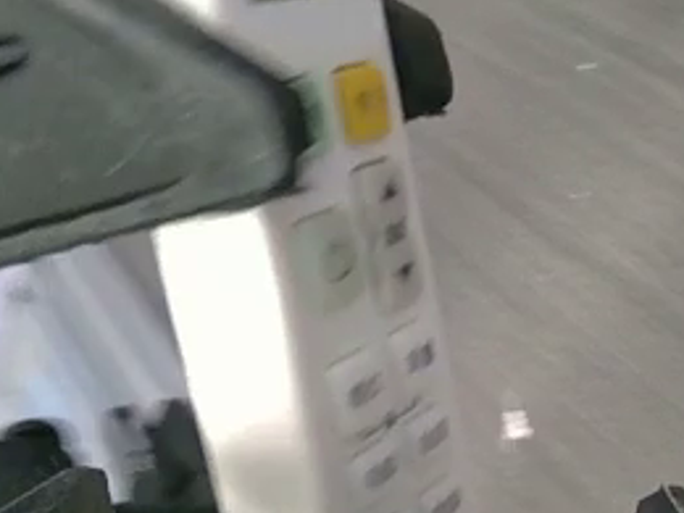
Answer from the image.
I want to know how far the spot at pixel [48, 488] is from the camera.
About 13.8 cm.
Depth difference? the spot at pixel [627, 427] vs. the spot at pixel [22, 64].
About 21.5 cm.
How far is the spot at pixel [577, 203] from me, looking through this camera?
About 39.0 cm.
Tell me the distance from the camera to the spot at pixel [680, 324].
About 34.9 cm.
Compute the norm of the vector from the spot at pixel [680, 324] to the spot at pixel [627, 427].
About 3.7 cm.
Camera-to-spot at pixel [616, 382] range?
About 36.2 cm.
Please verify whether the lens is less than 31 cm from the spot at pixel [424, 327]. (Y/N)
Y.
